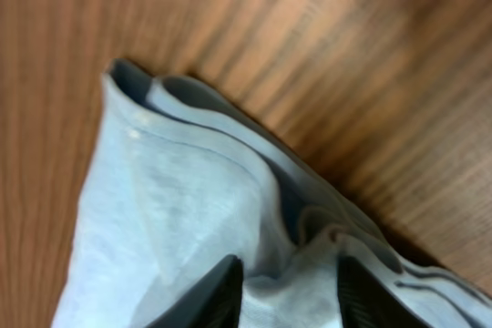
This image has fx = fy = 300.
pre-approach TCP alignment for the grey garment located at 201,192	left: 34mm and up: 13mm
the grey garment located at 201,192 forward offset from the jaw tips along the tool axis	27mm
